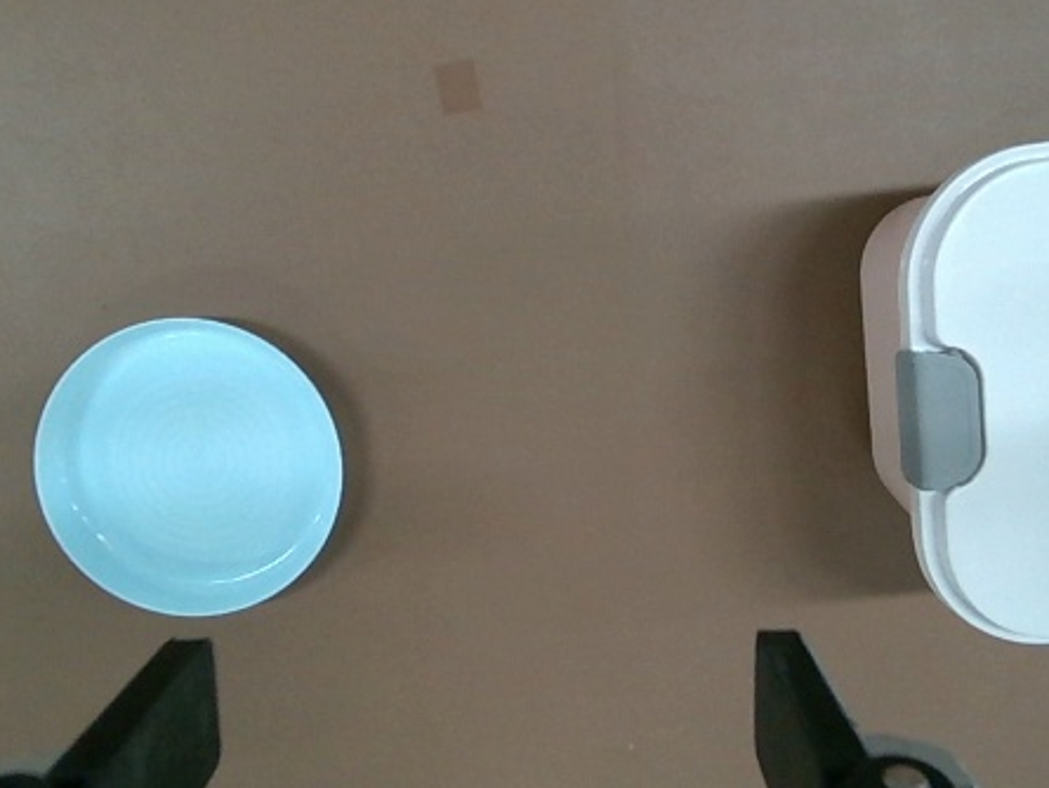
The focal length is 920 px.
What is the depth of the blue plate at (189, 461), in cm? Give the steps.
True span ≈ 18.7 cm
Edges: (36, 467), (340, 467)
Span in the image = 340 - 36 = 304 px
Depth = focal length × true span / span in the image = 920 × 18.7 / 304 = 56.6 cm
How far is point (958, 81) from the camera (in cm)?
54.8
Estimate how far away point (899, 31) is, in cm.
54.4
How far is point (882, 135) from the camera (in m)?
0.551
